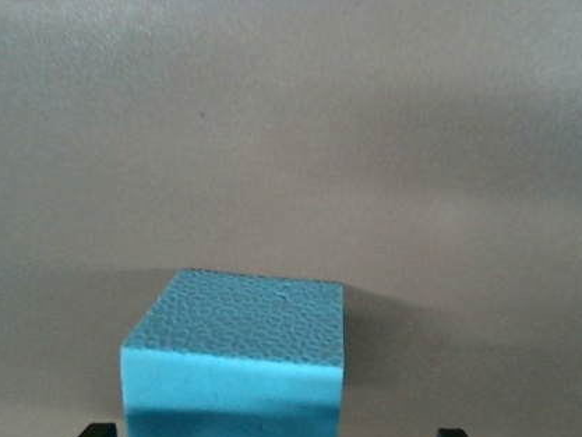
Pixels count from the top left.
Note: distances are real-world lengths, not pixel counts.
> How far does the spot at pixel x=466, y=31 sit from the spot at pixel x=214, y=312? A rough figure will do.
11 cm
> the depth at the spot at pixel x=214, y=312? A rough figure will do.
16 cm
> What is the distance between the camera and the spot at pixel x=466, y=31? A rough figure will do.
16 cm
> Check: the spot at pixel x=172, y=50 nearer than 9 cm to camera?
no
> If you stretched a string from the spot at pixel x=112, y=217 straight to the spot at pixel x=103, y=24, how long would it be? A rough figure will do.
6 cm
